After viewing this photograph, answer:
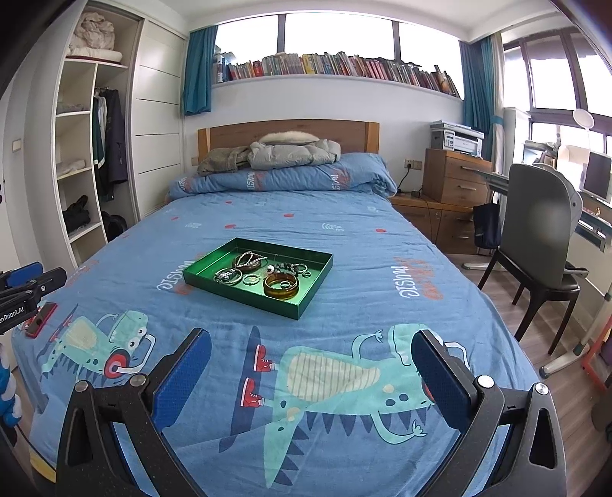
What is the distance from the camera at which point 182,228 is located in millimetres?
858

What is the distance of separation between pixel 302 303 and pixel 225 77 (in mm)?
2180

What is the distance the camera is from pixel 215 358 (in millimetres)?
329

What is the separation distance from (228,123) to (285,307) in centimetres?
196.6

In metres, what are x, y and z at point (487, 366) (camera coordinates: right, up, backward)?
(0.297, -0.177, -0.286)

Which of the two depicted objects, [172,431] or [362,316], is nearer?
[172,431]

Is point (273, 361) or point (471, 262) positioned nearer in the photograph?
point (273, 361)

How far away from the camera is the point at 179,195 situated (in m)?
1.425

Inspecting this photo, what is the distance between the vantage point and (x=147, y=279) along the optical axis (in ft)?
1.693

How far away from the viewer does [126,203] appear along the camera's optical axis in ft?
4.393

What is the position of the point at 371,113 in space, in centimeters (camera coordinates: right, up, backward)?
(50.0, 124.0, -166.4)

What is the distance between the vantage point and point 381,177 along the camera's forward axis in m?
1.433

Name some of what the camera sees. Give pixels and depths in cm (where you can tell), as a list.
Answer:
- amber bangle (282,287)
- nightstand (454,183): 152.2 cm
- green tray (214,281)
- beaded bracelet (248,261)
- red phone (39,325)

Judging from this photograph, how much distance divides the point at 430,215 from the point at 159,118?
7.673ft

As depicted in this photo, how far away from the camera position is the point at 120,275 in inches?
20.84

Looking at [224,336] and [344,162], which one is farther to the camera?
[344,162]

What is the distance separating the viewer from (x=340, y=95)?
160.6 centimetres

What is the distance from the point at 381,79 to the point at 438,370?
2208mm
